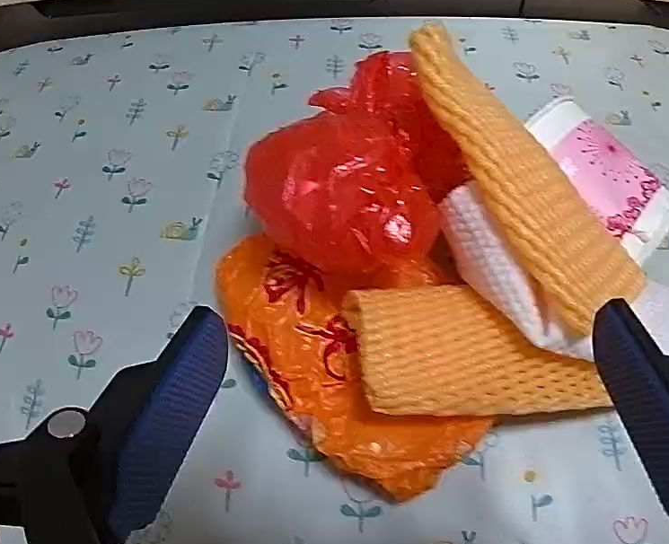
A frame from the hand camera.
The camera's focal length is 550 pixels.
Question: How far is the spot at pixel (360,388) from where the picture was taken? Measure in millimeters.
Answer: Approximately 201 millimeters.

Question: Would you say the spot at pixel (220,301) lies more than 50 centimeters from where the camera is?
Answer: No.

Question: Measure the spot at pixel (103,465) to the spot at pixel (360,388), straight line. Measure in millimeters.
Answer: Somewhere around 131 millimeters.

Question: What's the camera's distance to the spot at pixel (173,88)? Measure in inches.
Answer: Around 13.4 inches.

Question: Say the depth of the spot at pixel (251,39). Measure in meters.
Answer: About 0.364 meters.

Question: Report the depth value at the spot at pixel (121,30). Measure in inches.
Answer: 15.1 inches.

